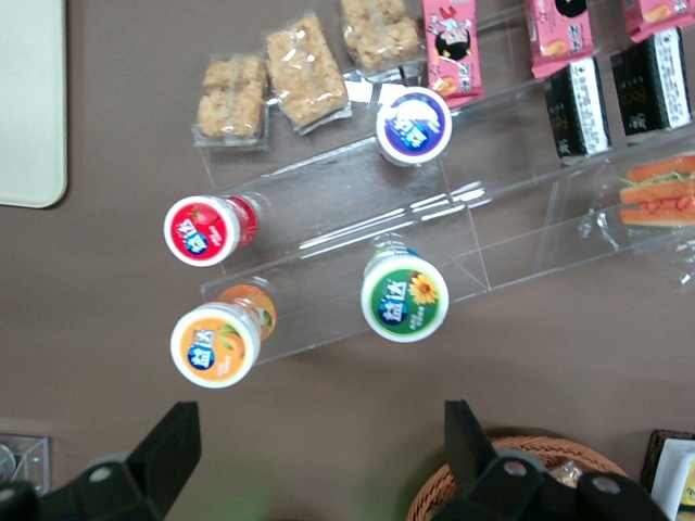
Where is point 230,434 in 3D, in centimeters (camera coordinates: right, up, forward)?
(-15.4, -22.1, 52.8)

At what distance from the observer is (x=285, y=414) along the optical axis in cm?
52.2

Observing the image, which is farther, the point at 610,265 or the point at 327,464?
the point at 327,464

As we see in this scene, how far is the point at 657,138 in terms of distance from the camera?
1.099 ft

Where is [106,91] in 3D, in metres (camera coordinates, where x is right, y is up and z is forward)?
(-0.281, 0.194, 0.474)

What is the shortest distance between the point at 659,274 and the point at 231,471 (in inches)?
22.76

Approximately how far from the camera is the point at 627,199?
1.061ft

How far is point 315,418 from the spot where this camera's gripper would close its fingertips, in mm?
396

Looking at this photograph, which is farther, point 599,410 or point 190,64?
point 599,410

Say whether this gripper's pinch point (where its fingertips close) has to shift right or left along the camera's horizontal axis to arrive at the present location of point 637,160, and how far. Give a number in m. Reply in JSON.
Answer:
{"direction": "right", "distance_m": 0.236}

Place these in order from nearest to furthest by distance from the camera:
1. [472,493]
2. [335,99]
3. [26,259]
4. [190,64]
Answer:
[472,493]
[335,99]
[190,64]
[26,259]

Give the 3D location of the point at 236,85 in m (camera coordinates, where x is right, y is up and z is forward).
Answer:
(-0.121, 0.184, 0.434)

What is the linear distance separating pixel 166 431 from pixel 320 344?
387 mm

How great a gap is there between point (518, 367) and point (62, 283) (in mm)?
566

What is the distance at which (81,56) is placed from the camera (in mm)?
470

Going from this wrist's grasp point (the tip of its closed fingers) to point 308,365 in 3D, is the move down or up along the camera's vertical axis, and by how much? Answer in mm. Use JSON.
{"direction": "down", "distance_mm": 74}

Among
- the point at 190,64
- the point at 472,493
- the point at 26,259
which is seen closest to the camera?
the point at 472,493

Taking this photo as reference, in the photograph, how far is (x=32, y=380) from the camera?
52.6 centimetres

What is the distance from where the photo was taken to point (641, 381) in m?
0.505

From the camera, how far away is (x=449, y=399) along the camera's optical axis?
0.514 meters

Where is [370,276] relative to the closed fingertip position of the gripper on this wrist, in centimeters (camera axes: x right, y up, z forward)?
(2.2, 4.4, 11.5)

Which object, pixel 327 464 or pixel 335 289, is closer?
pixel 335 289

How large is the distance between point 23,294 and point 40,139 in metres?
0.190

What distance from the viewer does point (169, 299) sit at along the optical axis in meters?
0.506

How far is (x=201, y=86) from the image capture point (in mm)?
470

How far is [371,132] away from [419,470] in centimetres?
42.0

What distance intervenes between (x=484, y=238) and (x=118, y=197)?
432 millimetres
